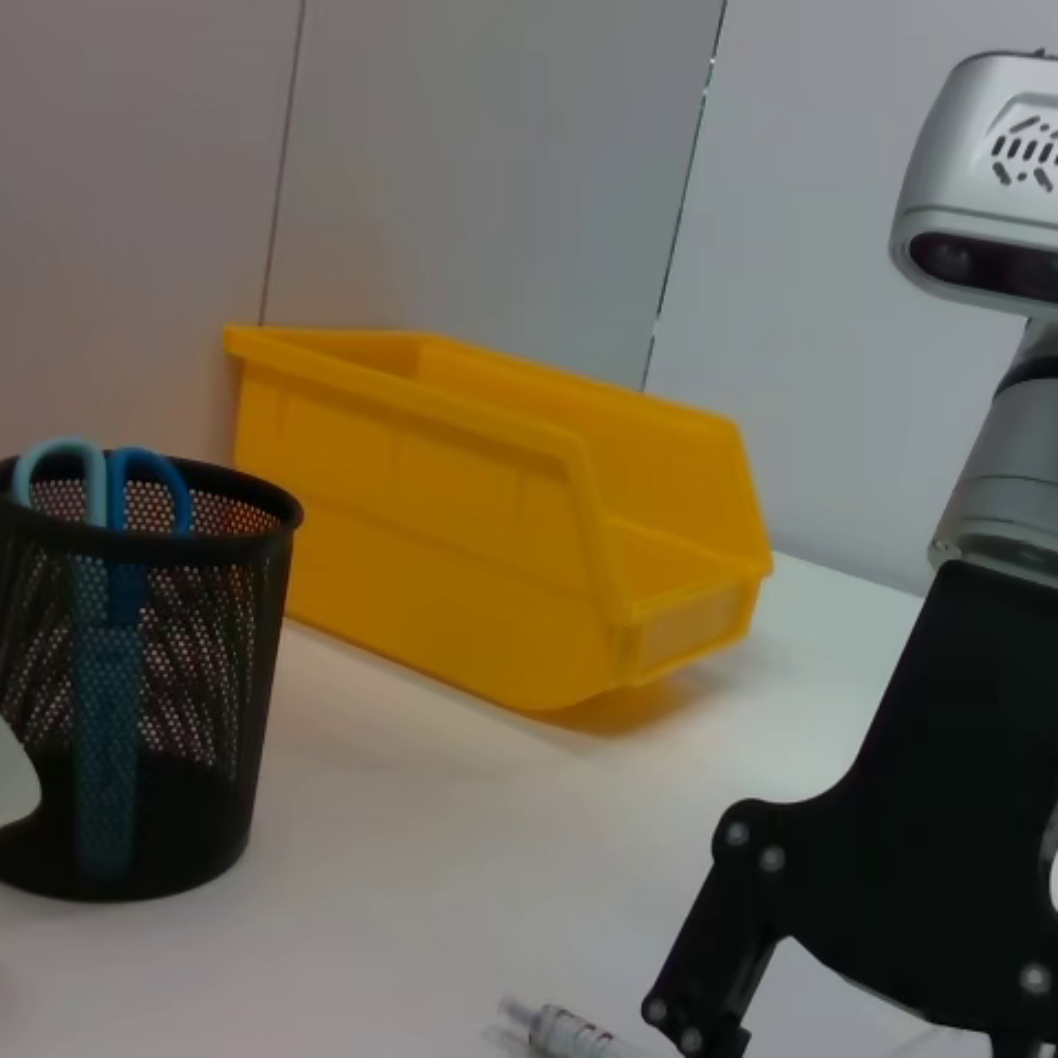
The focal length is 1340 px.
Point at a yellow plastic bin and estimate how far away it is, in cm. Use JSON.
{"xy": [516, 519], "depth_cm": 51.7}
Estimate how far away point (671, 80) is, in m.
0.869
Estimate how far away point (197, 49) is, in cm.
52.1
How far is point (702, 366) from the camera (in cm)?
94.8
